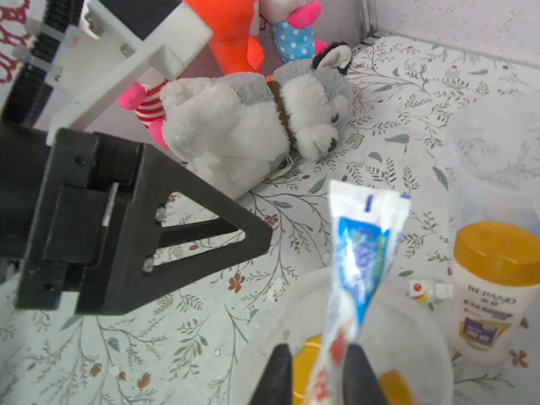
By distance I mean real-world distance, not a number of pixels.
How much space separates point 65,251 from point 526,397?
271 millimetres

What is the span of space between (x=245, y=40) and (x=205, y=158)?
199 millimetres

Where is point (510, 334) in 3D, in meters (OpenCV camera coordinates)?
(0.144, 0.074, 0.181)

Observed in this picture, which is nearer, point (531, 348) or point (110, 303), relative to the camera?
point (110, 303)

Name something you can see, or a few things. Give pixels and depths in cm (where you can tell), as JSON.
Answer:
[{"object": "white toothpaste tube", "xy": [360, 257]}, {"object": "husky plush", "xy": [259, 120], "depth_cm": 37.3}, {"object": "clear jar", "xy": [432, 348]}, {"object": "empty jar", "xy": [531, 146], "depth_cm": 16.0}]

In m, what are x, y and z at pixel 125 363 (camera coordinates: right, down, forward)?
(-0.128, 0.137, 0.334)

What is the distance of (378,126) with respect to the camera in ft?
1.376

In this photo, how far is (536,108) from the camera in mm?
170

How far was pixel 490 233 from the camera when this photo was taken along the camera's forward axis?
0.498 feet

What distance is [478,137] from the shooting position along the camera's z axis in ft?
0.570

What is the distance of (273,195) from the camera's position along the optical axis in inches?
16.03

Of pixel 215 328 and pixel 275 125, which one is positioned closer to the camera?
pixel 215 328

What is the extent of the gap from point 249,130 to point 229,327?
0.192 m

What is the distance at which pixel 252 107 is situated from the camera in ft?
1.209

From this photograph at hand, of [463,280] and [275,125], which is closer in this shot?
[463,280]

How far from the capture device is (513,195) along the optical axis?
140 mm

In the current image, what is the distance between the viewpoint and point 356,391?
0.247 ft

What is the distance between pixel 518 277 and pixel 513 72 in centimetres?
37.8
